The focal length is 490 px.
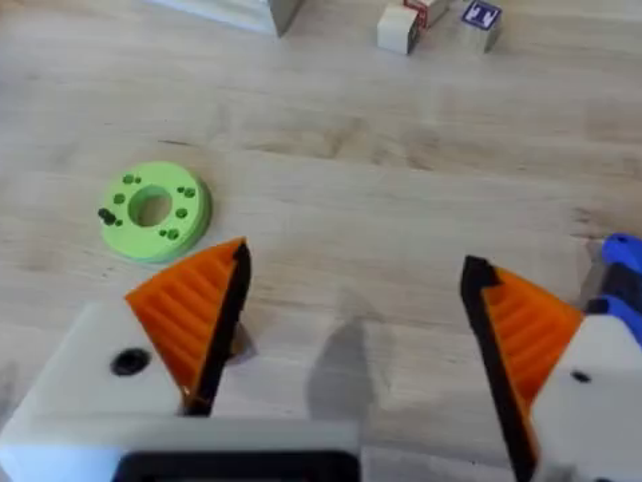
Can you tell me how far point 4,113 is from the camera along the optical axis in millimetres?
496

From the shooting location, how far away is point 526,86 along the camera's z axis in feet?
1.425

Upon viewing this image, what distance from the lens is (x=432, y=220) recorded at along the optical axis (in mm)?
402

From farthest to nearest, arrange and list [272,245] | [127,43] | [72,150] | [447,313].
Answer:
[127,43]
[72,150]
[272,245]
[447,313]

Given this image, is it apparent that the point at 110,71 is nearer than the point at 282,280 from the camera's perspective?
No

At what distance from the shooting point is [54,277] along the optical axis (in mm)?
429

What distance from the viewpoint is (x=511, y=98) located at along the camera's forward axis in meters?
0.432

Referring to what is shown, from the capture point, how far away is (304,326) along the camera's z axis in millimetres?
388

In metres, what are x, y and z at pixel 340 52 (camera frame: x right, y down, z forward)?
(0.019, -0.182, 0.472)

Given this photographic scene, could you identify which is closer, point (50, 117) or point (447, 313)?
point (447, 313)

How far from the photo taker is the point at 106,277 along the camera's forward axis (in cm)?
42.3

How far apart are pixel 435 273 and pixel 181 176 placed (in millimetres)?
228

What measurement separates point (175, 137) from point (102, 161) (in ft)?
0.231

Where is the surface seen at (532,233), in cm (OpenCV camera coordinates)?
(17.2, -0.6, 38.8)

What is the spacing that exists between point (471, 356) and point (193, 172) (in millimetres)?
284

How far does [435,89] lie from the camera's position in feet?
1.460

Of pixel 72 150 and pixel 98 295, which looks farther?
pixel 72 150

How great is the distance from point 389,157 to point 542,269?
157 mm

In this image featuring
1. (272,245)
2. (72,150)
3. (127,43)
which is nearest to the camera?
(272,245)

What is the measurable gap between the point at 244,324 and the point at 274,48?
271 millimetres

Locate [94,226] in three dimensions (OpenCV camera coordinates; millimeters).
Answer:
(-197, -12, 441)

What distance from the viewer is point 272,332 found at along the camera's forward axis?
389 millimetres

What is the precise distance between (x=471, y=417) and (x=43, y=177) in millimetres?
423
